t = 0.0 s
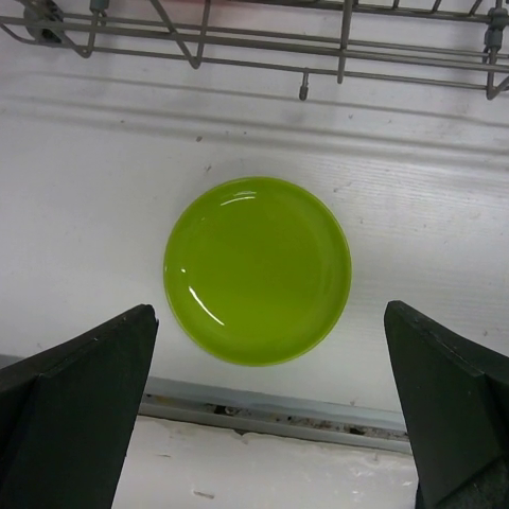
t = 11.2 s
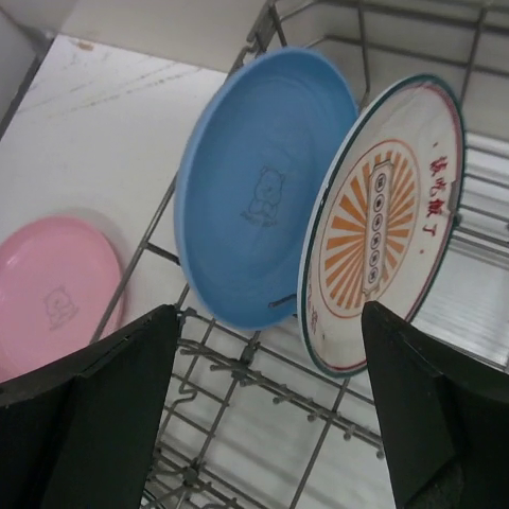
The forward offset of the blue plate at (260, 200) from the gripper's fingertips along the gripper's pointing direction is 123 millimeters.
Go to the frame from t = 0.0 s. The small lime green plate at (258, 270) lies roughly 195 millimeters from the fingertips.
